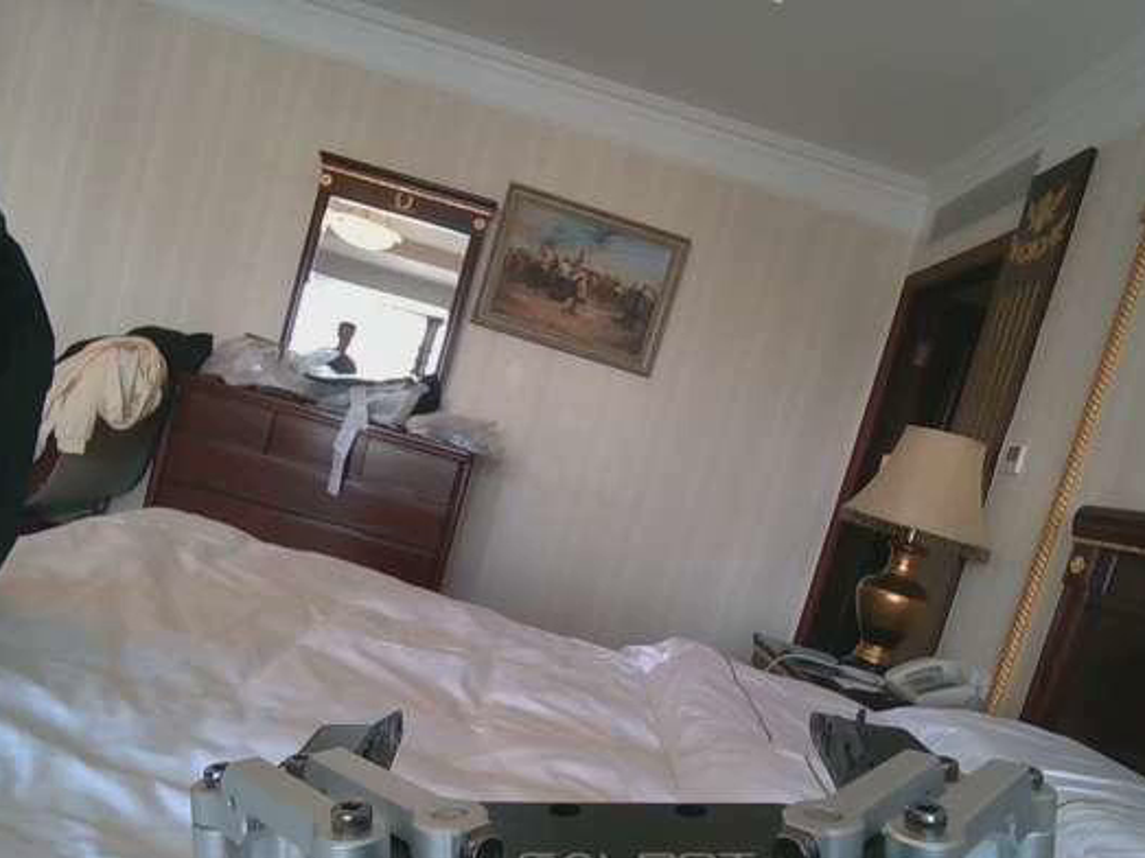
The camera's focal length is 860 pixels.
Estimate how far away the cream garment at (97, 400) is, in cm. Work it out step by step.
Real span ≈ 27.9 cm
Edge pixels: (74, 357), (111, 426)
Span in the image = √((111 - 74)² + (426 - 357)²) = 78 px
Distance = focal length × real span / span in the image = 860 × 27.9 / 78 = 307.6 cm
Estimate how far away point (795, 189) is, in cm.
371.0
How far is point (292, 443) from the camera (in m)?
3.24
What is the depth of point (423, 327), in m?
3.65
